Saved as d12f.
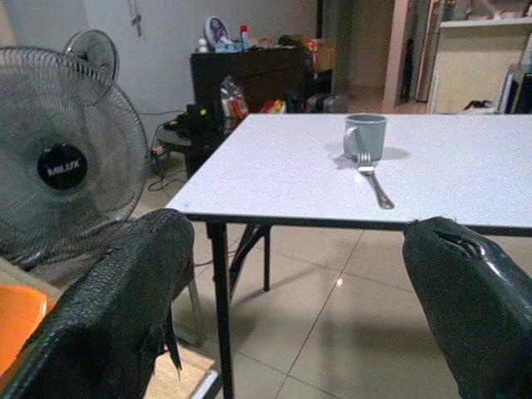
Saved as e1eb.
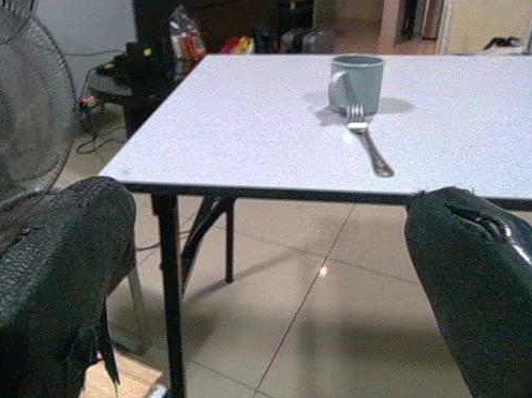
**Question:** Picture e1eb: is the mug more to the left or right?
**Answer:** right

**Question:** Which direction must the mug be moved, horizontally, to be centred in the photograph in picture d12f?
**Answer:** left

